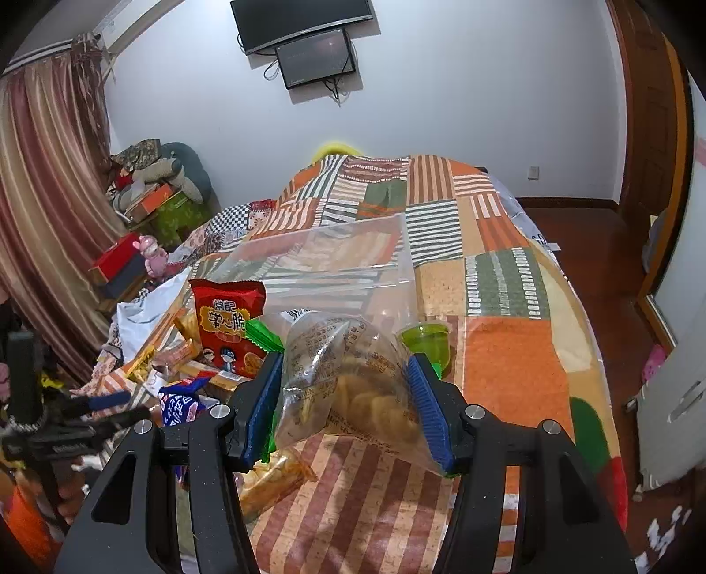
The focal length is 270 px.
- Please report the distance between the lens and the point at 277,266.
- 47.0 cm
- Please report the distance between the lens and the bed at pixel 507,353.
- 22.3 cm
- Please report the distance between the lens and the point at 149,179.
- 135.7 cm
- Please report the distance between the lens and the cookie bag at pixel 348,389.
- 11.7 cm
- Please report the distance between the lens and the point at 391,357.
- 11.9 cm
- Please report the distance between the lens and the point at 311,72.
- 108.5 cm
